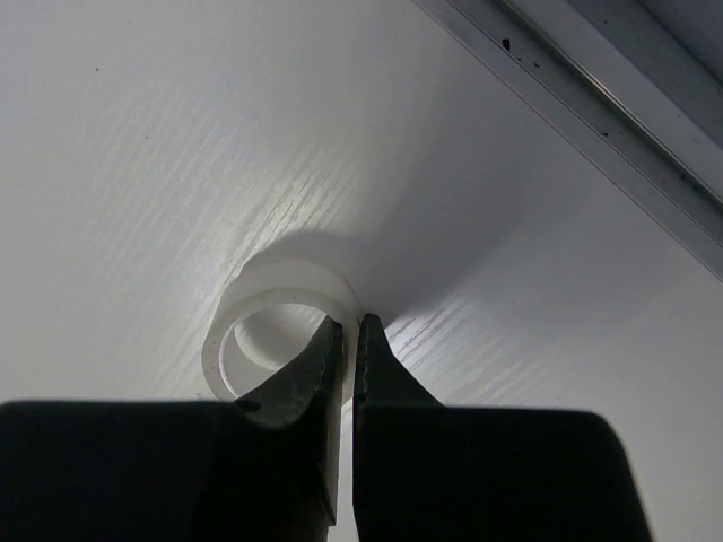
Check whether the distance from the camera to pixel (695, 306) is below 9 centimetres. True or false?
False
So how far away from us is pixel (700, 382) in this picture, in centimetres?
Approx. 14.1 centimetres
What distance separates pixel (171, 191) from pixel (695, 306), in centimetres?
Approx. 15.8 centimetres
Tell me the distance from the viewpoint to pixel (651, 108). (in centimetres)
Approx. 11.1 centimetres
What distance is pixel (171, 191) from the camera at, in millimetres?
Approx. 130 millimetres
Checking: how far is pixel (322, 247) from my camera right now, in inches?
Approx. 5.3 inches
